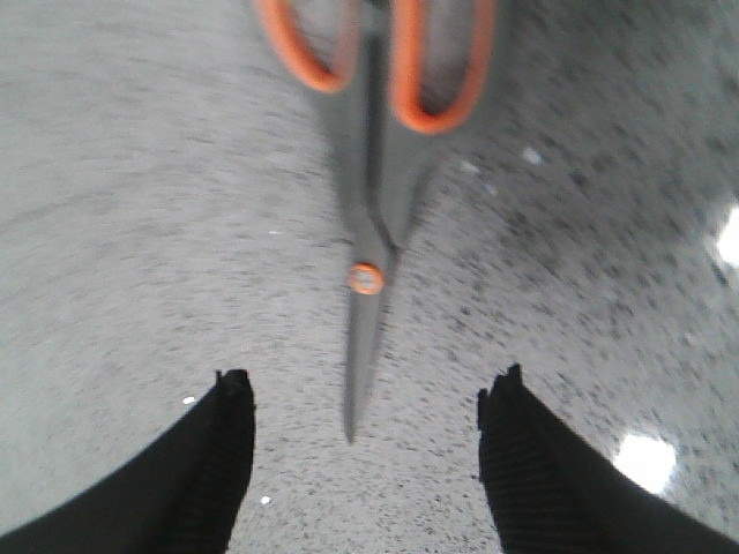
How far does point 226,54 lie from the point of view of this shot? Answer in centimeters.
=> 18.8 centimeters
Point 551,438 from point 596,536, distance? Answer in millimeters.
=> 24 millimeters
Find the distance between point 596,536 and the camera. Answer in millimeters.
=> 66 millimeters
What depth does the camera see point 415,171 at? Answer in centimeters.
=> 17.0 centimeters
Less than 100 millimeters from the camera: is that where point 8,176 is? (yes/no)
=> No
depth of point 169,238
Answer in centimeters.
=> 23.8 centimeters
